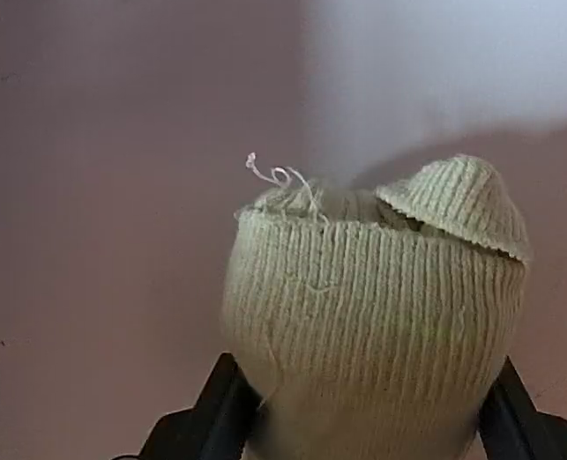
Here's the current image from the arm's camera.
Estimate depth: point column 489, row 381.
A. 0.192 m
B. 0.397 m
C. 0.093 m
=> C. 0.093 m
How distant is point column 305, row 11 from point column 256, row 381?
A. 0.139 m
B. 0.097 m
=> B. 0.097 m
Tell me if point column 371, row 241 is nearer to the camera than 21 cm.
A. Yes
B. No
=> A. Yes
